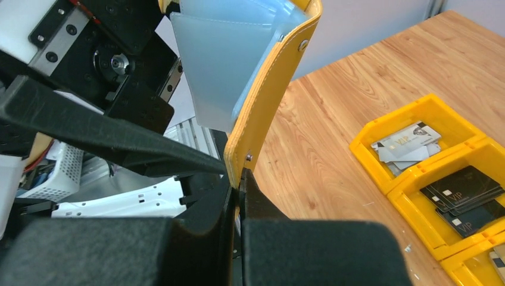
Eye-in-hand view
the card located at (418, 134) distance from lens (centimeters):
51.2
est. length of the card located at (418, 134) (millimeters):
101
